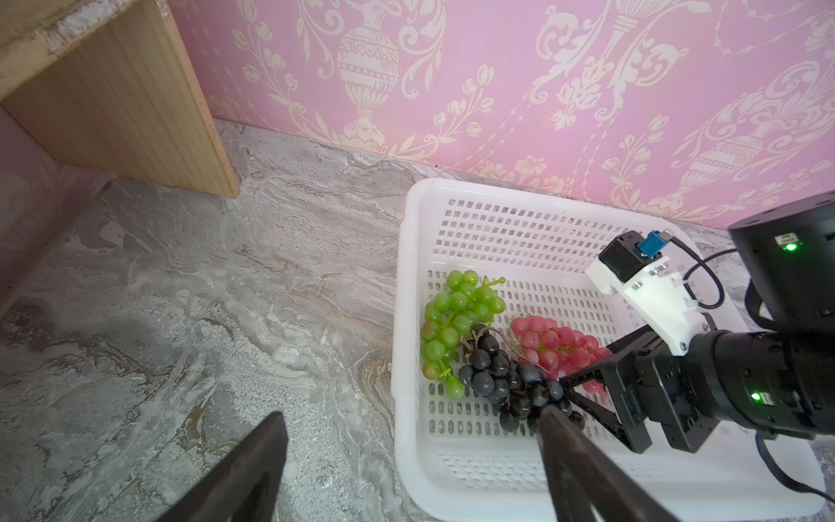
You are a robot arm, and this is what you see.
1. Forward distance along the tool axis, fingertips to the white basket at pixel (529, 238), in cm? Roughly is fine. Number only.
27
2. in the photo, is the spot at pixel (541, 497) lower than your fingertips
yes
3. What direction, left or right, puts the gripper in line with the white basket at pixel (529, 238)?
right
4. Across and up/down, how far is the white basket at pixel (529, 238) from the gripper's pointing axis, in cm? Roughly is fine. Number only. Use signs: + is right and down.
[14, 6]
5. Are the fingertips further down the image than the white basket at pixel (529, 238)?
yes
